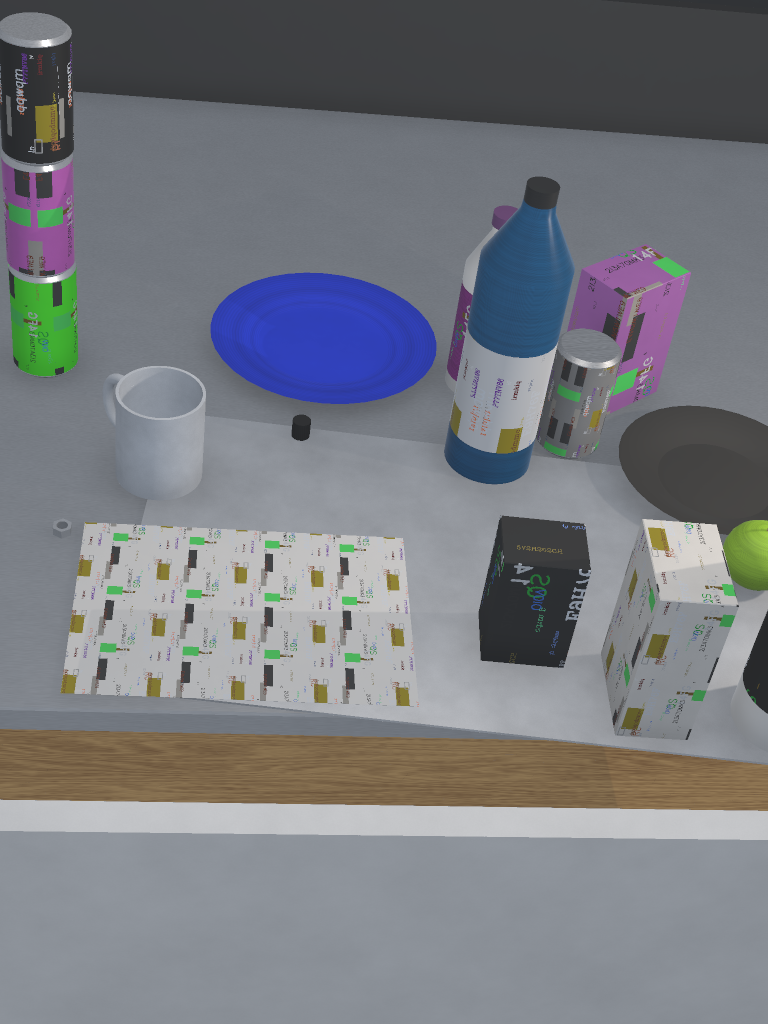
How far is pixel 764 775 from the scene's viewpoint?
245.6 cm

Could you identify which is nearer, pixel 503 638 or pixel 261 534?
pixel 503 638

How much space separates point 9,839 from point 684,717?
64.7 cm

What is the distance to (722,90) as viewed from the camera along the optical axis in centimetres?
208.9

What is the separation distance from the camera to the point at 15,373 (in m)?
1.543

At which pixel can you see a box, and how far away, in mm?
[533, 591], 1253 mm

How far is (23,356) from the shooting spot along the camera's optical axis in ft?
5.006

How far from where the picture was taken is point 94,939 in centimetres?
84.5

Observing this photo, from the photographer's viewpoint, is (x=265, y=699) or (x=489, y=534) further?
(x=489, y=534)

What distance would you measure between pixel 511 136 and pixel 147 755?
1086mm

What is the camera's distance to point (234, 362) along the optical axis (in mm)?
1576

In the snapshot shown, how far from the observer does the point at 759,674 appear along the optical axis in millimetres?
1241

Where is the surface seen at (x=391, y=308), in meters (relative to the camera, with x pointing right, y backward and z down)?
(0.008, -1.692, -0.230)

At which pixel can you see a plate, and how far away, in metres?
[323, 338], 1.647 metres

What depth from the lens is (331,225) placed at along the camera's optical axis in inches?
72.34

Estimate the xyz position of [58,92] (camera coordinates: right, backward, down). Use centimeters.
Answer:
(-29.1, -134.0, -37.5)

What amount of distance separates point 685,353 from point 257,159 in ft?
2.036

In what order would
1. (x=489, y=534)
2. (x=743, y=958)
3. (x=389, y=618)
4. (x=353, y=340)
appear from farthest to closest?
(x=353, y=340), (x=489, y=534), (x=389, y=618), (x=743, y=958)

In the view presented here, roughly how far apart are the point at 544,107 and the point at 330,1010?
1.481 m
